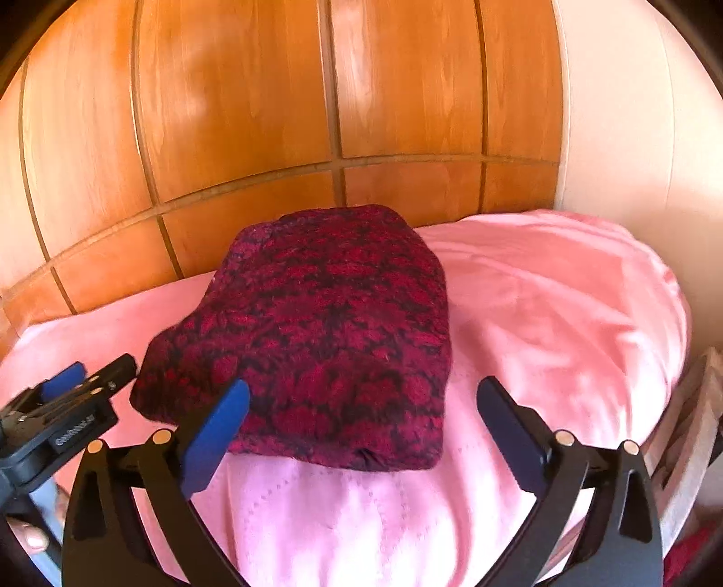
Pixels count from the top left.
depth of point (545, 158)
(1) 115.1 in
(2) 24.3 in
(3) 52.9 in
2

Where along the depth axis is point (316, 396), counting from the camera?
(1) 5.8 in
(2) 13.2 in
(3) 8.7 in
(4) 3.8 in
1

Tell me the distance from the viewpoint to point (166, 157).
(1) 26.9 in
(2) 15.2 in
(3) 47.4 in
(4) 83.7 in
2

Would you say point (391, 225) or point (366, 509) is farther from the camera?
(1) point (366, 509)
(2) point (391, 225)
2

how far away is point (213, 426) from the camera in this shot
(1) 3.0 in
(2) 4.3 in
1

In the actual world, point (330, 312) is how far from point (316, 396)?
(1) 0.5 in
(2) 4.5 in
(3) 1.0 in
(4) 2.1 in
4

